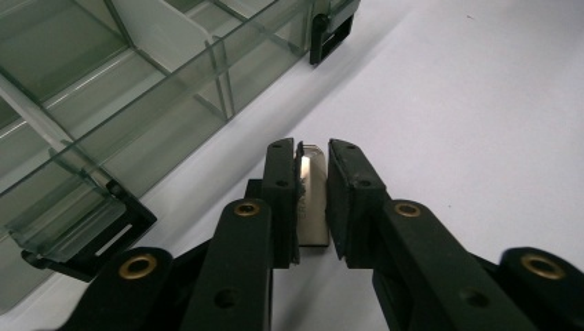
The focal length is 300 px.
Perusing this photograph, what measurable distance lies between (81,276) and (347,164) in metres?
0.08

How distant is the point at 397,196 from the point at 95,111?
0.414 ft

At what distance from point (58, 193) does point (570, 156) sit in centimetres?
18.1

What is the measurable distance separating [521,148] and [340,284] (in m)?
0.10

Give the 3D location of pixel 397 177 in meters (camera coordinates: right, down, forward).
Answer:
(0.041, 0.004, 0.116)

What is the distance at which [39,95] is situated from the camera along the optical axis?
0.401 feet

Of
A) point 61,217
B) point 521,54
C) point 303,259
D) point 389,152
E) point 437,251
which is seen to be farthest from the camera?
point 521,54

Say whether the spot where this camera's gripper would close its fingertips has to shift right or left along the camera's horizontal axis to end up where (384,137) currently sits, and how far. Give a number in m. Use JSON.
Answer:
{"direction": "right", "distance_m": 0.029}

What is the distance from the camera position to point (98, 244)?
88 millimetres

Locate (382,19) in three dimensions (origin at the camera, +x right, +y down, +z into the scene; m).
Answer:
(0.048, -0.077, 0.157)

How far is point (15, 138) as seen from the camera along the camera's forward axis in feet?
0.38

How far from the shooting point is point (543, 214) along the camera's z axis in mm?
112

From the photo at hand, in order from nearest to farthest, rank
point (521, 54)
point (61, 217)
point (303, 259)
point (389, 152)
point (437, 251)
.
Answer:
1. point (437, 251)
2. point (61, 217)
3. point (303, 259)
4. point (389, 152)
5. point (521, 54)

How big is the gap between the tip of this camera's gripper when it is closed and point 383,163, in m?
0.03

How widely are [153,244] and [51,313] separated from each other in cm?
3.4

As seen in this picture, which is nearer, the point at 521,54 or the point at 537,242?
the point at 537,242

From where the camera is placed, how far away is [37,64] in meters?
0.12

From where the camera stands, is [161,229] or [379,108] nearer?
[161,229]

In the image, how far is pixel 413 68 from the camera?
0.468 ft

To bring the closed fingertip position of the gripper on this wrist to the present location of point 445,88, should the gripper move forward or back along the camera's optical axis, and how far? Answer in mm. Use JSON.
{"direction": "forward", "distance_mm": 26}

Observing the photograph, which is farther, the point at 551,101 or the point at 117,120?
the point at 551,101

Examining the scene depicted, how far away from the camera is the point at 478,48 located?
5.94 inches

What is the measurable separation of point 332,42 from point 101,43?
102 mm

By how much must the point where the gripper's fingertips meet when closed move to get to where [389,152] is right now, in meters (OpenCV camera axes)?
(0.029, -0.007, 0.009)

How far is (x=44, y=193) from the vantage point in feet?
0.23

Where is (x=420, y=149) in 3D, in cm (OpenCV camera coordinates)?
(5.3, -0.7, 12.2)

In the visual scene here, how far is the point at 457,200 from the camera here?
4.43 inches
